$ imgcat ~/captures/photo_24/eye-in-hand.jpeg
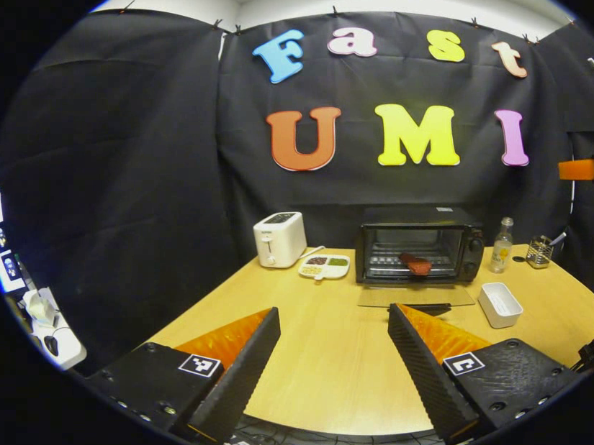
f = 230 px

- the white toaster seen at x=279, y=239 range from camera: 70.0 centimeters
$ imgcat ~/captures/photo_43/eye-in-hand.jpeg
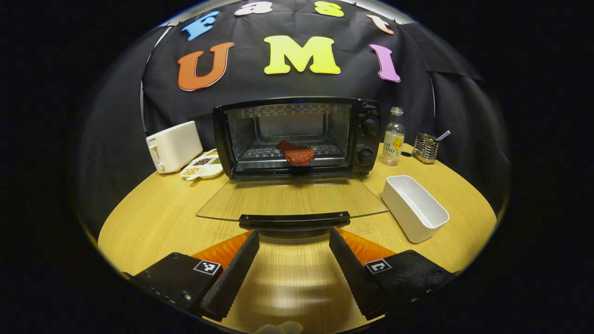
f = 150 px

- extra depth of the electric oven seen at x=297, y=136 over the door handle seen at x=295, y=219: 30.7 centimeters
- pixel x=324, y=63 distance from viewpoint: 46.5 centimeters
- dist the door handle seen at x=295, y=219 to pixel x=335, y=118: 27.7 centimeters
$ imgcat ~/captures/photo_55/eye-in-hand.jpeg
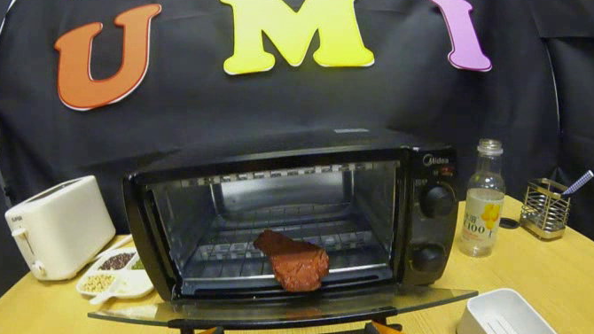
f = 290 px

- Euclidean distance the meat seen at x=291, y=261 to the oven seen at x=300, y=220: 14.5 centimeters
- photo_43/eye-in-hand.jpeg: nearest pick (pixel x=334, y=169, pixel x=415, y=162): pixel x=334, y=169
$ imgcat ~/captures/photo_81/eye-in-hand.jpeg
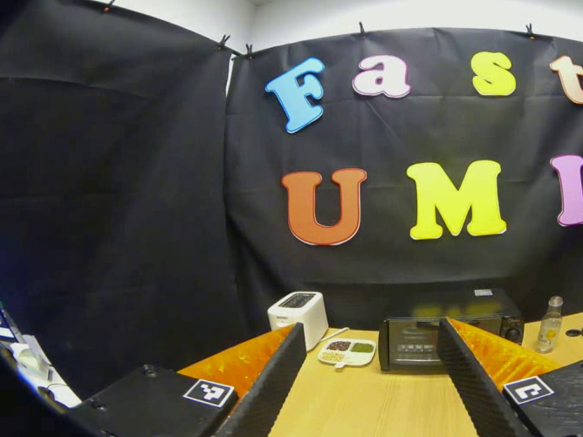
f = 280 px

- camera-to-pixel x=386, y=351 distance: 54.4 centimeters
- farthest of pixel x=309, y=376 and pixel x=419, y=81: pixel x=419, y=81
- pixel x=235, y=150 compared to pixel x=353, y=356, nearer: pixel x=353, y=356
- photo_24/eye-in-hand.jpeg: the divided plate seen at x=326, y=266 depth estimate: 68.4 centimeters
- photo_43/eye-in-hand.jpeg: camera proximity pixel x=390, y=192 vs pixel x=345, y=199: pixel x=390, y=192
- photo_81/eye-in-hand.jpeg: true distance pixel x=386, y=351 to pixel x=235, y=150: 89.4 centimeters
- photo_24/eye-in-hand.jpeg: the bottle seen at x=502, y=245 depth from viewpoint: 43.9 centimeters
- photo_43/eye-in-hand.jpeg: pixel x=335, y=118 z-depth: 32.1 centimeters
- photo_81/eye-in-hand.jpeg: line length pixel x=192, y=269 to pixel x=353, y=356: 60.7 centimeters
